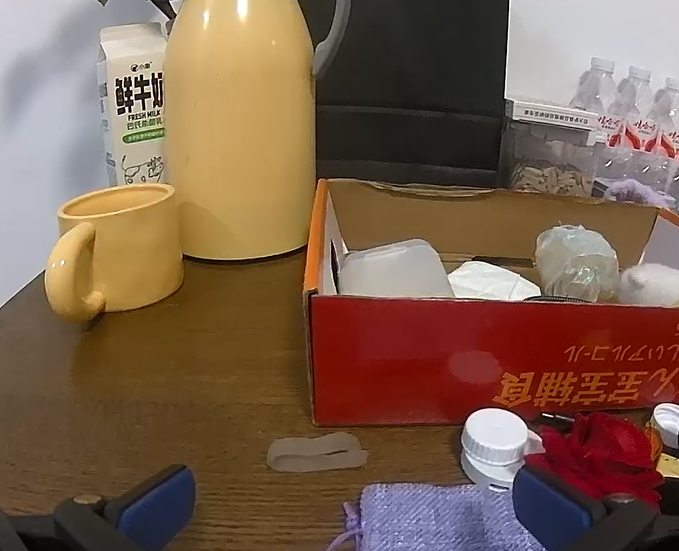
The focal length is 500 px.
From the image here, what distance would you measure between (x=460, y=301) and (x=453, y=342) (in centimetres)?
2.0

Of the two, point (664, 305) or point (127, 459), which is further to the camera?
point (664, 305)

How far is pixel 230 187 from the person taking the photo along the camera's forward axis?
41.2 centimetres

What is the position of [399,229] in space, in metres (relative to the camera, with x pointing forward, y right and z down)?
(0.432, 0.052, -0.041)

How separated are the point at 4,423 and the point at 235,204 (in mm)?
256

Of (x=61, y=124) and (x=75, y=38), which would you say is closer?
(x=75, y=38)

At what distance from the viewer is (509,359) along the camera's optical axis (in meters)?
0.216

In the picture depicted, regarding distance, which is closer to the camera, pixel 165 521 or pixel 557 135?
pixel 165 521

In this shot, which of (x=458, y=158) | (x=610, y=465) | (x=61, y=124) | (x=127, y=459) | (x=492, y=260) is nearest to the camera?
(x=610, y=465)

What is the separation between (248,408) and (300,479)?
0.195 ft

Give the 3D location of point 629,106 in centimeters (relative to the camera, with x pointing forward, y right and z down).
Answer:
(58.8, 39.8, -25.1)

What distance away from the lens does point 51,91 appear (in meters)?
0.632

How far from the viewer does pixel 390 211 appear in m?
0.425

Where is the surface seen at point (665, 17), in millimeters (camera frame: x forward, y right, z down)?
(552, 470, -406)

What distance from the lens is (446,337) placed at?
21.1 centimetres

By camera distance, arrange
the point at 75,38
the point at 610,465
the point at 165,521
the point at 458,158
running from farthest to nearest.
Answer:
the point at 75,38 → the point at 458,158 → the point at 610,465 → the point at 165,521

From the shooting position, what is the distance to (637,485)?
15.6 cm

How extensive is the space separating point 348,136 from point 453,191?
0.591 feet

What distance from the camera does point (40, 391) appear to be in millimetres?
258

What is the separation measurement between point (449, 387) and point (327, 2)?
0.463 metres

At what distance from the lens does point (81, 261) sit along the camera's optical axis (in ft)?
1.039

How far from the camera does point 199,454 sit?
217mm

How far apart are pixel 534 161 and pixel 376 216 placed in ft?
0.784
